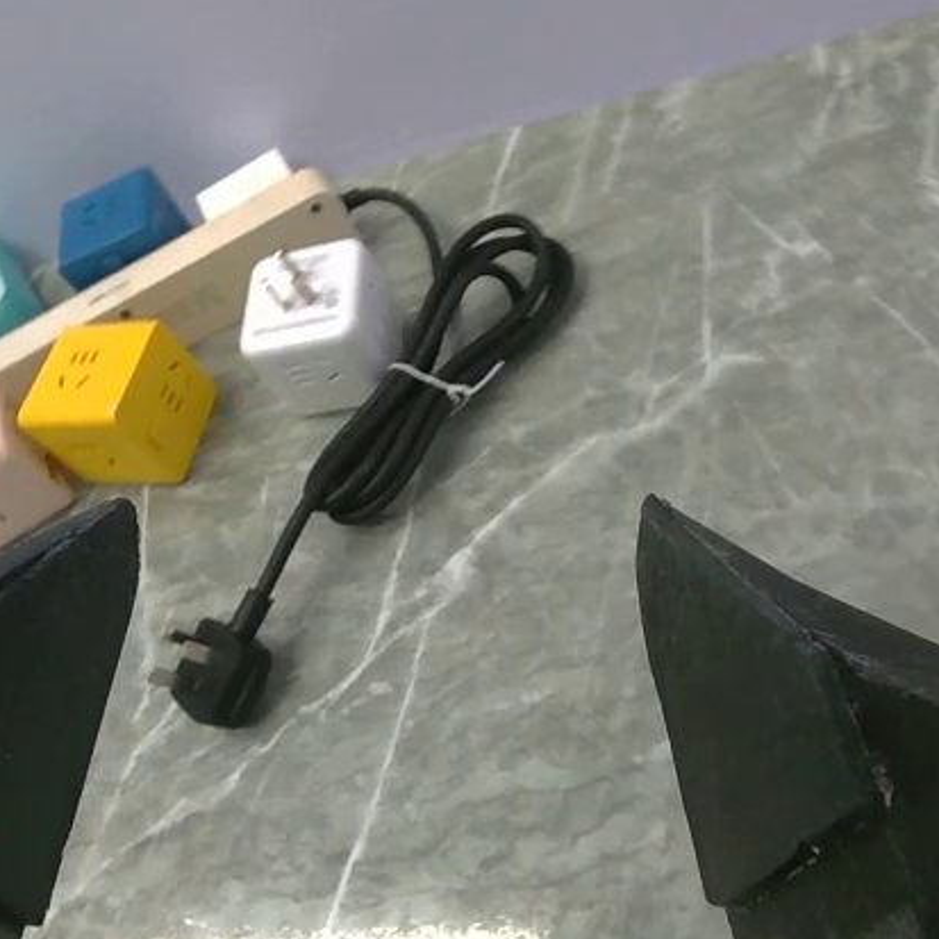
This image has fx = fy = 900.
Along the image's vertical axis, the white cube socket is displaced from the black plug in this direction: up.
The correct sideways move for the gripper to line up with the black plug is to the left.
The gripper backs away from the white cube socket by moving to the right.
